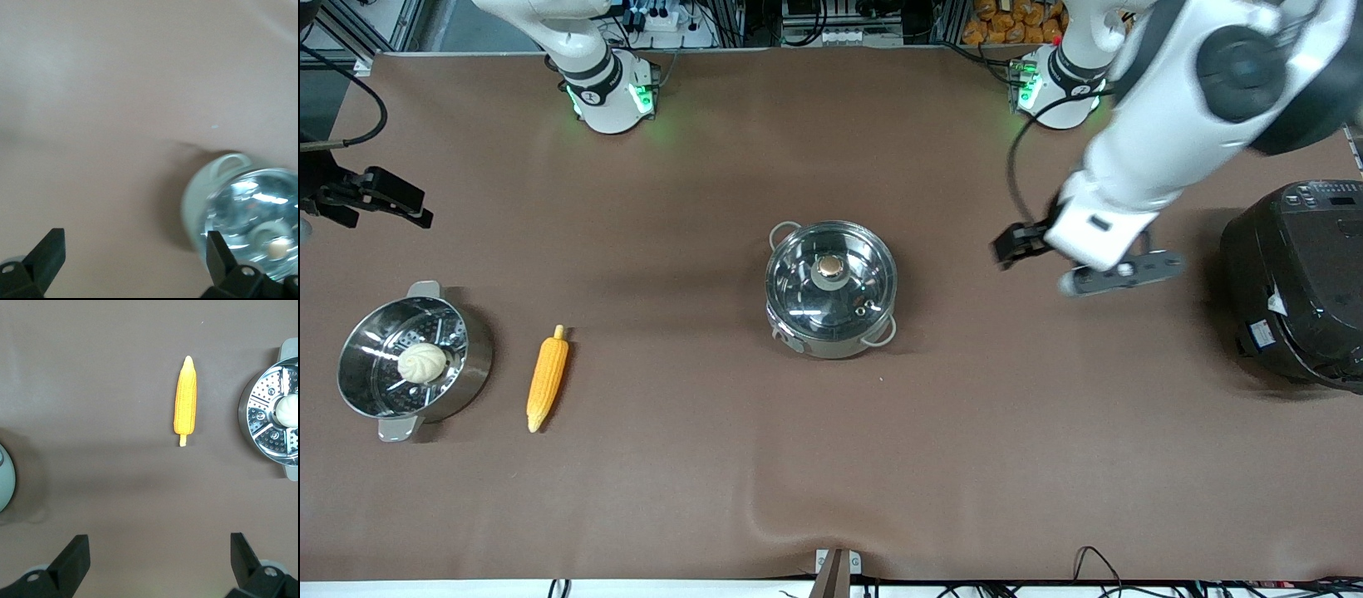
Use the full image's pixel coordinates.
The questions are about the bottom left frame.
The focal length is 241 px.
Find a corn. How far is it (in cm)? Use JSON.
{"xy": [185, 402], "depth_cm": 54.6}
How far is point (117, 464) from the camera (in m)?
0.61
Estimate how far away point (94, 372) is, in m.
0.58
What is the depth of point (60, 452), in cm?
61.1
